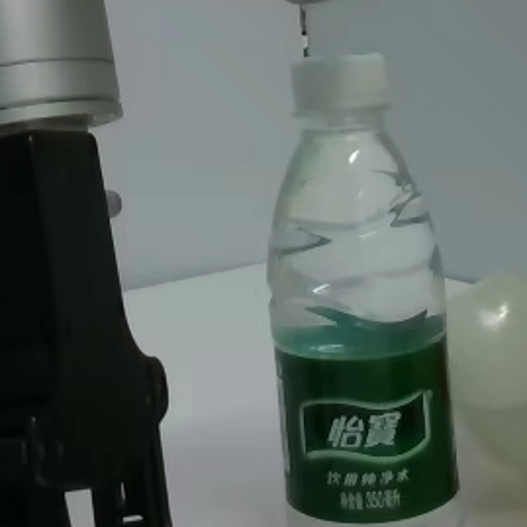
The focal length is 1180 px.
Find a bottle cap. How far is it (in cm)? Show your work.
Position in the image: (339, 83)
Endpoints: (292, 86), (386, 80)
Size in pixels = sqrt((386 - 292)**2 + (86 - 80)**2) = 94 px
True size ~ 3.1 cm
Depth = focal length * true size / size in pixels = 1180 * 3.1 / 94 = 38.9 cm
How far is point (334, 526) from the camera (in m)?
0.384
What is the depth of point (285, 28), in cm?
96.1
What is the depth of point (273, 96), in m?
0.958
